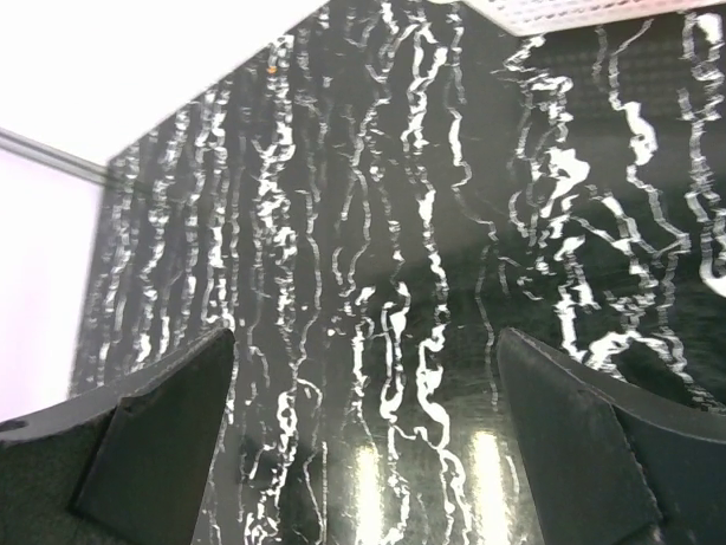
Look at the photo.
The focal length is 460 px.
I want the one farther from the camera, the spot at pixel (522, 50) or the spot at pixel (240, 254). Answer in JSON.
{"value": "spot at pixel (240, 254)"}
Which is the more faraway one, the spot at pixel (565, 248) or the spot at pixel (396, 266)? Answer in JSON.
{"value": "spot at pixel (396, 266)"}
For this image, determine the depth of the spot at pixel (157, 446). Use centimeters. Answer in JSON.
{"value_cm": 9.6}
